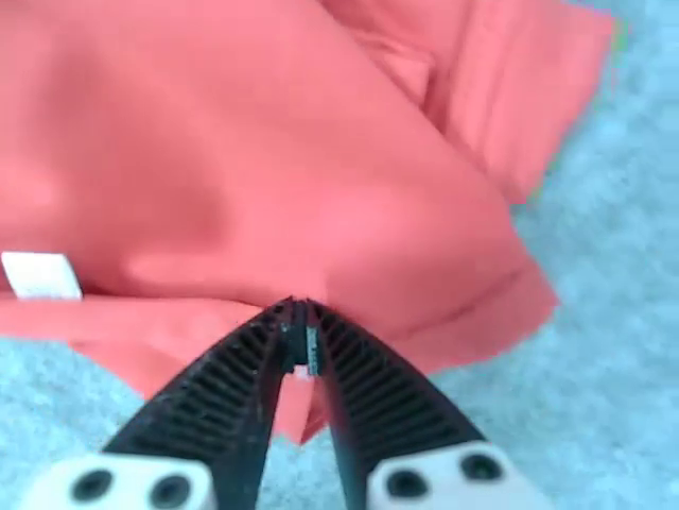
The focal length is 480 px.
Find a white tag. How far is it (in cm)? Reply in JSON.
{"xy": [41, 276], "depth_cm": 14.9}
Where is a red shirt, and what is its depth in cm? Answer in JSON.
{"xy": [266, 159], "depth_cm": 13.6}
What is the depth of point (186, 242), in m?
0.150
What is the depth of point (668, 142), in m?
0.129
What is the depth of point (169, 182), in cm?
14.2
